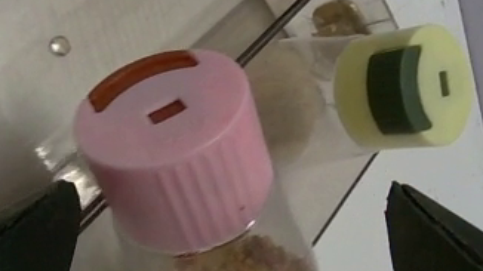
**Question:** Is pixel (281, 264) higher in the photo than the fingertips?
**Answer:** No.

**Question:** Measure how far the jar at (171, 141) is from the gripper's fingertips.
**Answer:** Around 0.02 metres.

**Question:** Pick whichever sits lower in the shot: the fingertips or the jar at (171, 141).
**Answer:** The fingertips.

